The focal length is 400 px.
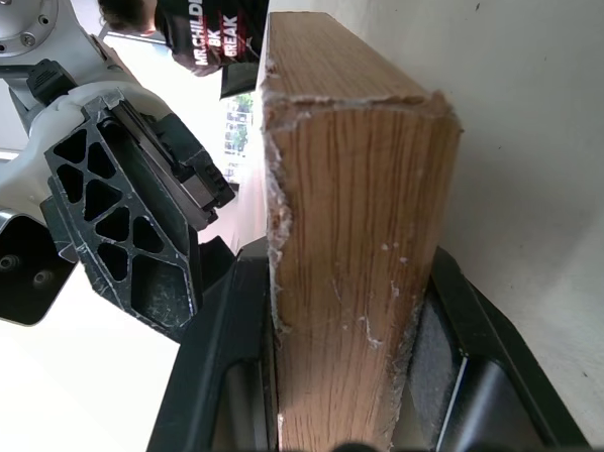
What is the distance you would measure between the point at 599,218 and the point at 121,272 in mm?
106

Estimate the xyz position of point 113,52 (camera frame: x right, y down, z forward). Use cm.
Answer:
(-9.9, -9.1, 20.6)

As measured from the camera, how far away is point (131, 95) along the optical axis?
17.3 centimetres

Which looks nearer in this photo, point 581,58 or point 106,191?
point 581,58

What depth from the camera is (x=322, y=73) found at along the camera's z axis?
0.238 ft

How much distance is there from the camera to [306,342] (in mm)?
73

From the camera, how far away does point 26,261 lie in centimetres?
14.4

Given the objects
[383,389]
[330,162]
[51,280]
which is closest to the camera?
[330,162]

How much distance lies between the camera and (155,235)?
104mm

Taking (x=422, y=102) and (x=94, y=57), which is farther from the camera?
(x=94, y=57)

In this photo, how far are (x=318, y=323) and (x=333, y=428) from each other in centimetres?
3.8

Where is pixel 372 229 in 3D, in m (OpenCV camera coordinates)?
(0.011, 0.001, 0.063)

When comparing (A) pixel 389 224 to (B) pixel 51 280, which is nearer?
(A) pixel 389 224

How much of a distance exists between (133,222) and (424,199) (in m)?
0.074

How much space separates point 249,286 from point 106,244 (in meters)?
0.052

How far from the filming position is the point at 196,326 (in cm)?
6.6

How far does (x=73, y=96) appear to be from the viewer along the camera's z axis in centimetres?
16.5

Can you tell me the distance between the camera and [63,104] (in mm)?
159

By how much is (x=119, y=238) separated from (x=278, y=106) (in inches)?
2.70

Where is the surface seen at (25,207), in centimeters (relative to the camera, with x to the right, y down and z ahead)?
(-9.5, -0.6, 13.5)

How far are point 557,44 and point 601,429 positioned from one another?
7.3cm

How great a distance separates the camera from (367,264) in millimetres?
65

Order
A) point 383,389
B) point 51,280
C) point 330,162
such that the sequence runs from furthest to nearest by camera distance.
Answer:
point 51,280, point 383,389, point 330,162
